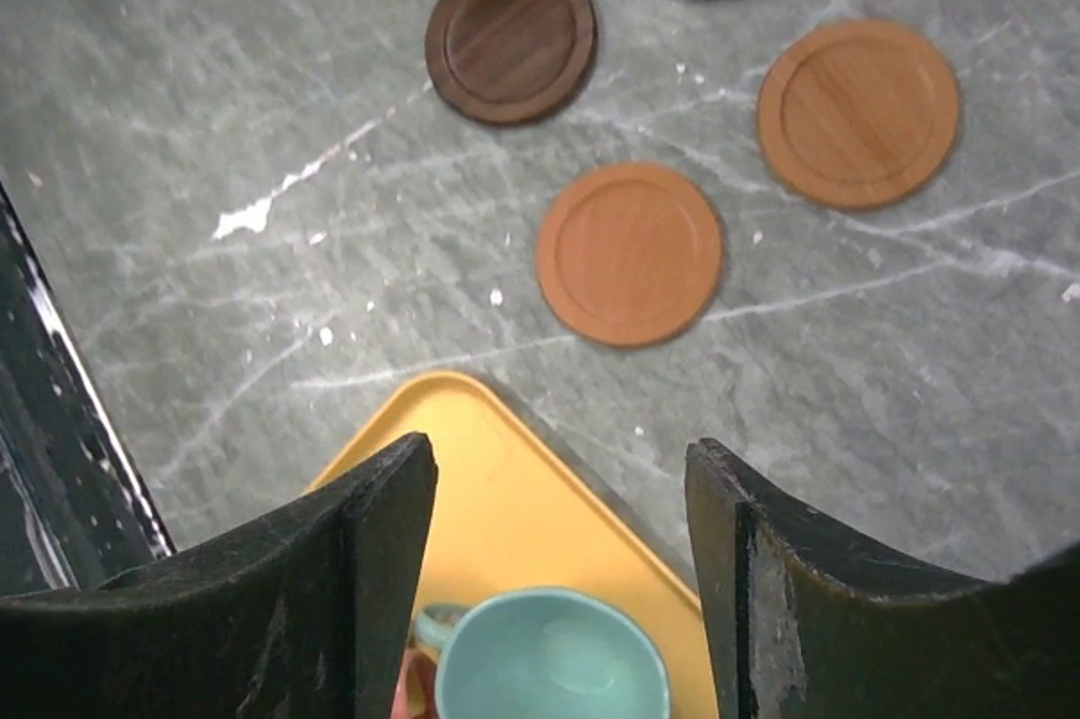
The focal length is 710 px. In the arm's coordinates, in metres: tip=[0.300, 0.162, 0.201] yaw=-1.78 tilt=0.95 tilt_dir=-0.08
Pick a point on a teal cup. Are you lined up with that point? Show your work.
Teal cup: at (555, 693)
Going straight down, the gripper lands at: (647, 423)
Gap right in the image ≈ -0.043 m
Gap up in the image ≈ -0.126 m
Image right, in the arm's axes = (cos(yaw), sin(yaw)) = (cos(-1.78), sin(-1.78)) = (-0.208, -0.978)
Image up, in the arm's axes = (-sin(yaw), cos(yaw)) = (0.978, -0.208)
Move = gap right × image right + gap up × image up = -0.043 × (-0.208, -0.978) + (-0.126) × (0.978, -0.208) = (-0.114, 0.068) m
Target = tip + move = (0.300, 0.162) + (-0.114, 0.068) = (0.186, 0.230) m
Distance to move = √((-0.114)² + 0.068²) = 0.133 m
Lined up (within 0.02 m)? 0.133 ≥ 0.02, so no
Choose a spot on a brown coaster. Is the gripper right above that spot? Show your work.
Brown coaster: at (860, 102)
Going straight down, the gripper lands at: (647, 423)
Gap right in the image ≈ 0.100 m
Gap up in the image ≈ 0.149 m
Image right, in the arm's axes = (cos(yaw), sin(yaw)) = (cos(-1.78), sin(-1.78)) = (-0.208, -0.978)
Image up, in the arm's axes = (-sin(yaw), cos(yaw)) = (0.978, -0.208)
Move = gap right × image right + gap up × image up = 0.100 × (-0.208, -0.978) + 0.149 × (0.978, -0.208) = (0.125, -0.129) m
Target = tip + move = (0.300, 0.162) + (0.125, -0.129) = (0.425, 0.033) m
Distance to move = √(0.125² + (-0.129)²) = 0.180 m
Lined up (within 0.02 m)? 0.180 ≥ 0.02, so no
